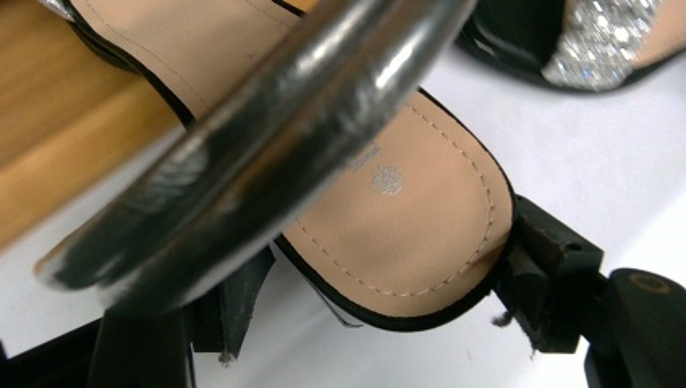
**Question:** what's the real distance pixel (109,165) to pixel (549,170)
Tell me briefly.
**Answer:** Close to 0.189 meters.

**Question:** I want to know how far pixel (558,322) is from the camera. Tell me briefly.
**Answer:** Looks like 0.072 meters.

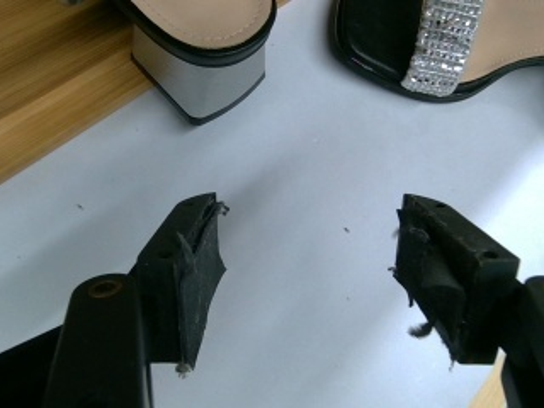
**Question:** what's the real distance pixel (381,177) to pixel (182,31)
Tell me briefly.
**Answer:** Close to 0.133 meters.

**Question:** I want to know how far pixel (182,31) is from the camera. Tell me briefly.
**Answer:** Looks like 0.138 meters.

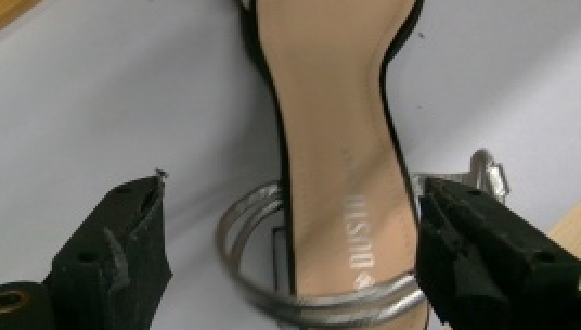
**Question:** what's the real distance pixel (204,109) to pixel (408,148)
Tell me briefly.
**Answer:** Close to 0.101 meters.

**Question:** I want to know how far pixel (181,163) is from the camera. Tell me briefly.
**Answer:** Looks like 0.216 meters.

